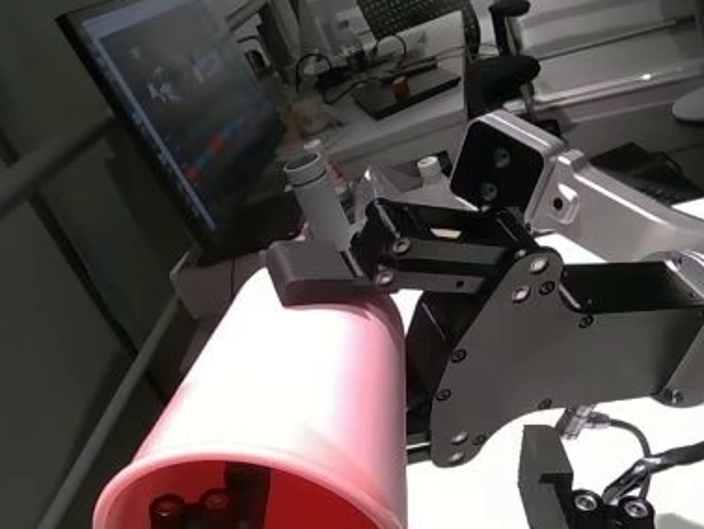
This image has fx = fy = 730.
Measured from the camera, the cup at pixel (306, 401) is 152 mm away.
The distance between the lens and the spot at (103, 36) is 975 mm.
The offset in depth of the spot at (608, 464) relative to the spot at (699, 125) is -2426 mm.
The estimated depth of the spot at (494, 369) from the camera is 222 mm.
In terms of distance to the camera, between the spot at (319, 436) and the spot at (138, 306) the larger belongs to the spot at (138, 306).
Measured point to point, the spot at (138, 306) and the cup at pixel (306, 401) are 1517 mm apart.
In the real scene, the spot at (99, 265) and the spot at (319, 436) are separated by 1446 mm, point to point.
